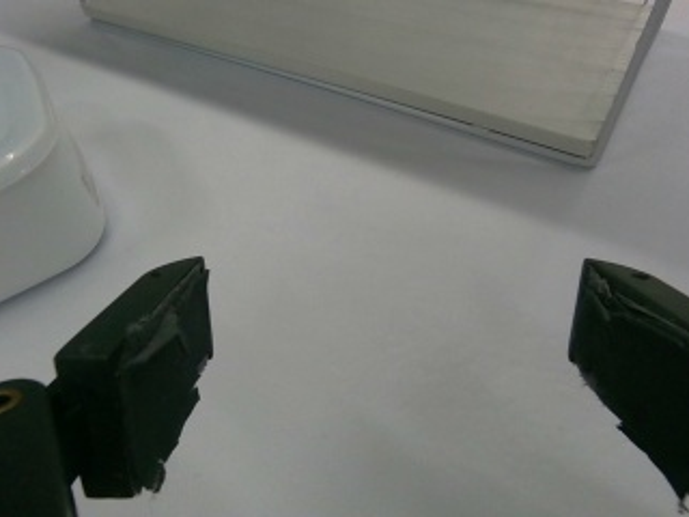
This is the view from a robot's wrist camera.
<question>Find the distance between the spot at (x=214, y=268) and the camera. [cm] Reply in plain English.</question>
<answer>The spot at (x=214, y=268) sits 21cm from the camera.</answer>
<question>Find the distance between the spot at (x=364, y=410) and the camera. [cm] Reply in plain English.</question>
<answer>The spot at (x=364, y=410) sits 17cm from the camera.</answer>
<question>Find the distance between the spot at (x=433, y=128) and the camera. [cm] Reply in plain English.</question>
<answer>The spot at (x=433, y=128) sits 26cm from the camera.</answer>
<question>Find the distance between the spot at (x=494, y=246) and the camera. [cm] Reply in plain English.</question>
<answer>The spot at (x=494, y=246) sits 20cm from the camera.</answer>
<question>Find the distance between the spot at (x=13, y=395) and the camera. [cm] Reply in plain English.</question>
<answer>The spot at (x=13, y=395) sits 6cm from the camera.</answer>
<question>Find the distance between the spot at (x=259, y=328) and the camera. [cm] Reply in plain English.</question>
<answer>The spot at (x=259, y=328) sits 19cm from the camera.</answer>
